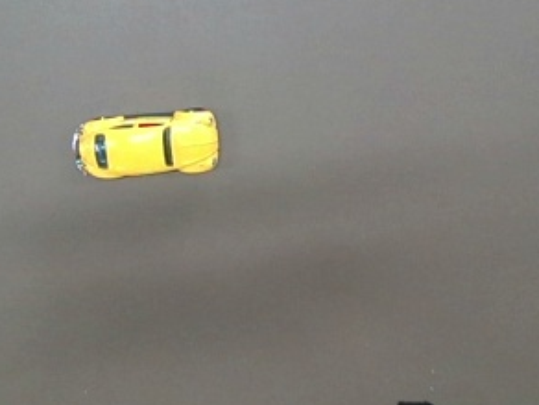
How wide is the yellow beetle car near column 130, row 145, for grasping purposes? ~4.6 centimetres
